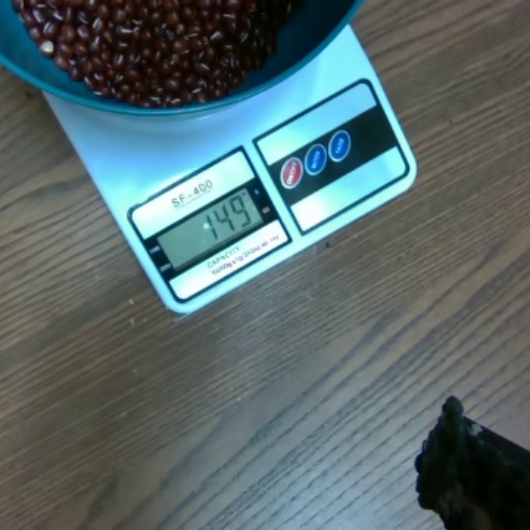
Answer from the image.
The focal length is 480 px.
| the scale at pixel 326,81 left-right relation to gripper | right |
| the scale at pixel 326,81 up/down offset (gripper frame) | 5 cm up |
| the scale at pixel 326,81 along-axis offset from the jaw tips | 19 cm |
